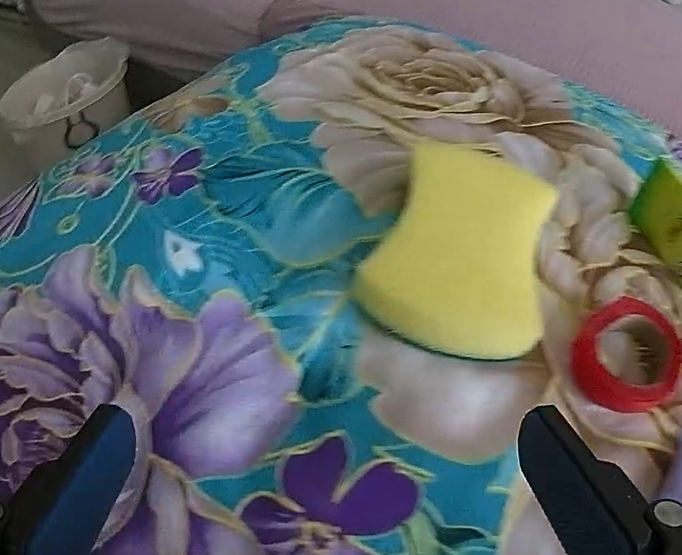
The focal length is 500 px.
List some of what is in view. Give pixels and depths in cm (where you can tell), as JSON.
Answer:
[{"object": "yellow sponge", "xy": [454, 268], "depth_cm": 19.5}, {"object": "red tape ring", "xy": [629, 355]}, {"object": "floral blanket", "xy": [181, 364], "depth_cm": 20.1}, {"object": "white bin", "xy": [68, 93]}]

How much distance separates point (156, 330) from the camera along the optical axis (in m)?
0.209

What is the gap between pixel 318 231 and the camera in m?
0.240

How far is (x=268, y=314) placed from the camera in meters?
0.219

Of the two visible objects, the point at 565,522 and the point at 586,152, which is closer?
the point at 565,522

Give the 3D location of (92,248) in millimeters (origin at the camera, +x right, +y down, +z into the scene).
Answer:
(-127, -15, 231)

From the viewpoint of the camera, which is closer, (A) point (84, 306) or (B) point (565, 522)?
(B) point (565, 522)

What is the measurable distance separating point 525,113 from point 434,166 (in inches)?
5.59

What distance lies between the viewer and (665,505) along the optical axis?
69 millimetres

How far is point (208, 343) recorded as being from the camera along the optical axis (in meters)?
0.208

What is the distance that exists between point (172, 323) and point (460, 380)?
0.128 metres

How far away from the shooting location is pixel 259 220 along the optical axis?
0.244 metres

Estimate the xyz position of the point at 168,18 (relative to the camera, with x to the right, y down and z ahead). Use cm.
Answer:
(-26.0, -39.6, 65.0)

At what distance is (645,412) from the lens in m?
0.188

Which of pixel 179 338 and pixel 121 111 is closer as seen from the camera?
pixel 179 338

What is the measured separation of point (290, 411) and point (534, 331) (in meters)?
0.104

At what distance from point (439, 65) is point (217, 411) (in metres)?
0.298

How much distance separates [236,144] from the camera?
11.07 inches
